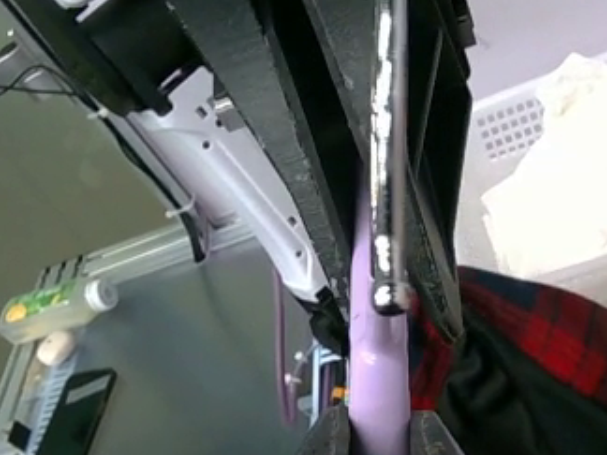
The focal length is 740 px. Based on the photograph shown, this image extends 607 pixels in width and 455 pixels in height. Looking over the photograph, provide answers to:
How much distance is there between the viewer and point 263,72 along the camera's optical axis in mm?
172

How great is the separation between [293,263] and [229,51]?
434mm

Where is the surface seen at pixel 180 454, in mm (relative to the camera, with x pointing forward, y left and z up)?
(101, 17, -31)

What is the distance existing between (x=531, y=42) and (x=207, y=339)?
525 millimetres

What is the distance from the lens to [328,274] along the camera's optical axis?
18.4 centimetres

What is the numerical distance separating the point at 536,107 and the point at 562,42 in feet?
0.512

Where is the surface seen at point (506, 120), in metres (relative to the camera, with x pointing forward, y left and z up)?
(0.801, -0.214, 0.117)

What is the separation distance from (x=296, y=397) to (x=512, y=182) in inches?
12.49

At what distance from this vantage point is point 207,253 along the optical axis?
1008mm

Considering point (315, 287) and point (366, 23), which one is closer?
point (366, 23)

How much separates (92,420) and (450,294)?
78.6 cm

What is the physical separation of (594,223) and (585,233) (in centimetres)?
1.2

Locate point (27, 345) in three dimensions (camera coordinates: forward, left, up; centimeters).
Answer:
(105.1, 38.5, -16.3)

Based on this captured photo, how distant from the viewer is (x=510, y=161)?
2.622ft

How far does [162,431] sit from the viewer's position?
32.41 inches

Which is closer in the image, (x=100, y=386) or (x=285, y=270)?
(x=285, y=270)

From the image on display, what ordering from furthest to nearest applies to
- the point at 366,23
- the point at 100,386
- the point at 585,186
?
the point at 100,386 → the point at 585,186 → the point at 366,23

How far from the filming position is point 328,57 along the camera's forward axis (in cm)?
17.3

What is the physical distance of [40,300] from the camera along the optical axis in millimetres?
1030

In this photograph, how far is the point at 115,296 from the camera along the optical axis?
1020mm

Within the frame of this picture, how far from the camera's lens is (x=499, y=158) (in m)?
0.812

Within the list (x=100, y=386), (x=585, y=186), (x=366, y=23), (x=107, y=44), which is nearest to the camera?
(x=366, y=23)

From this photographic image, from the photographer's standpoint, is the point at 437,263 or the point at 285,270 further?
the point at 285,270
